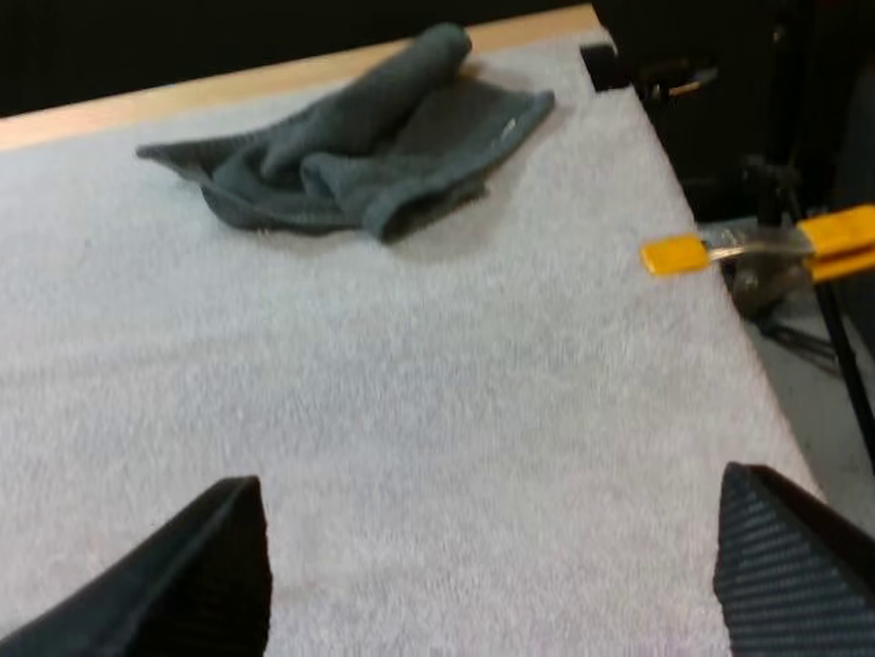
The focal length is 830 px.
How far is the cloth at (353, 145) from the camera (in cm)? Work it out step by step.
Physical size ≈ 10.6 cm
Edge pixels: (333, 95), (391, 236)
Size in the image = √((391 - 333)² + (236 - 95)²) = 152 px
Depth = focal length · physical size / size in the image = 830 · 10.6 / 152 = 57.9 cm
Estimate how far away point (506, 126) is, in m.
0.580
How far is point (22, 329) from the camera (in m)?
0.525
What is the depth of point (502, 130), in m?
0.578
